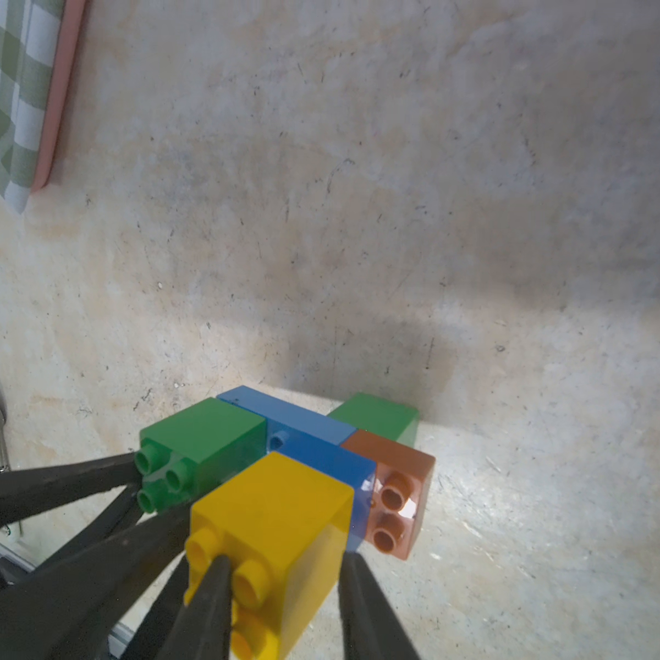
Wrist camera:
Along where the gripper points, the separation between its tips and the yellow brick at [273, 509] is 0.005 m.
